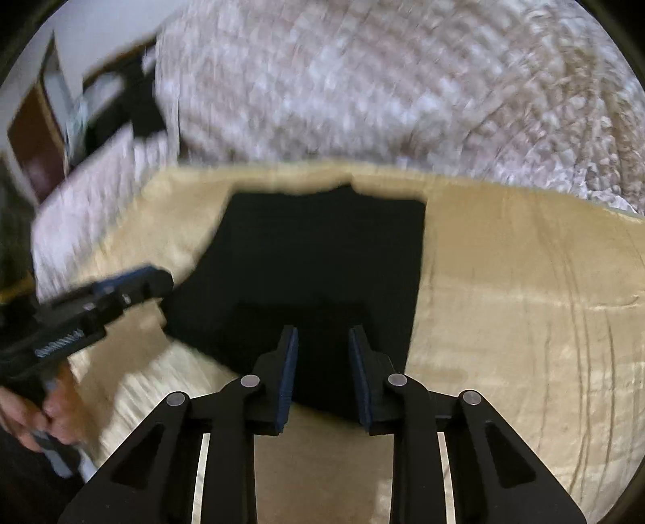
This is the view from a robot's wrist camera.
- What is the depth value of the point at [447, 157]? In cm, please. A rough figure will do.
- approximately 29cm
- What distance is the point at [292, 339] from the camera at? In cm, please. A rough figure will do.
- approximately 11cm
- Determine whether the point at [523, 365] is positioned farther from the camera than the point at [246, 282].
- no
- How far from the camera would you say the point at [347, 433] is? In cm, please. A rough figure will do.
- approximately 12cm
- For this image, is the point at [303, 239] less than 40cm away from the camera?
- yes
- What is the depth value of the point at [264, 248]? In cm, please. A rough figure will do.
- approximately 20cm
- How far is the point at [292, 339] to the point at [264, 248]? In cm, please. A rough figure will do.
- approximately 11cm
- Estimate how far the point at [246, 282] lies from the point at [303, 239] in the physical scene. In cm, please. A rough figure will do.
- approximately 6cm
